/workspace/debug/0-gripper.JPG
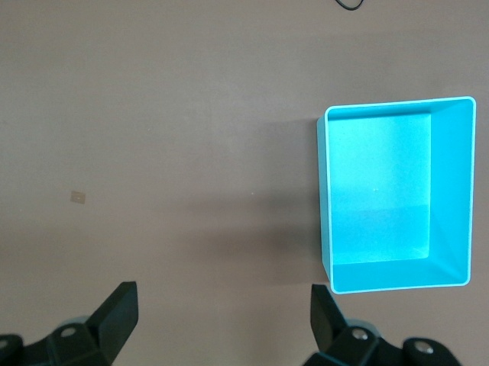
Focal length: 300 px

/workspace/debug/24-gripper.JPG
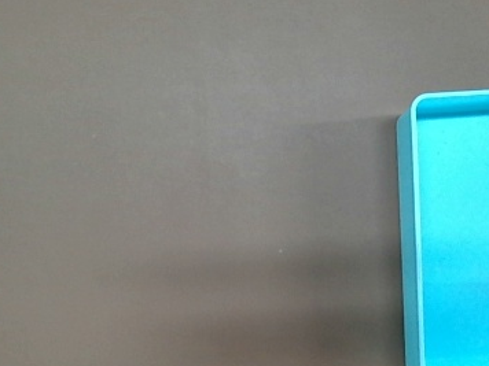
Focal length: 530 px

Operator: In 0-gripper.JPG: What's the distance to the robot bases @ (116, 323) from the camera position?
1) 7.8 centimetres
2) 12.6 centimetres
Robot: 2
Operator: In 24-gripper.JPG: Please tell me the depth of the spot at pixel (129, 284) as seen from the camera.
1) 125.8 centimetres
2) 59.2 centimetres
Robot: 2
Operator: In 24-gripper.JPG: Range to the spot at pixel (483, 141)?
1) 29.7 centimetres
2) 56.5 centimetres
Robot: 2
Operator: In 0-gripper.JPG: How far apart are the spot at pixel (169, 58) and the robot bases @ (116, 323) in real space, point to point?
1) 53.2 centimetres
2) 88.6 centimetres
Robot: 1
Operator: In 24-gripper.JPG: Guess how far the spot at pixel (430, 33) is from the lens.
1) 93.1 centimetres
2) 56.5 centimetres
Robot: 2
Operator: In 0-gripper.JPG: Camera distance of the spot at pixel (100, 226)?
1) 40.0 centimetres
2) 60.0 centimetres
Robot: 2
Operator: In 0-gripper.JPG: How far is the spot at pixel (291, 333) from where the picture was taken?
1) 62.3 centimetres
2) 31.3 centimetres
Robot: 1
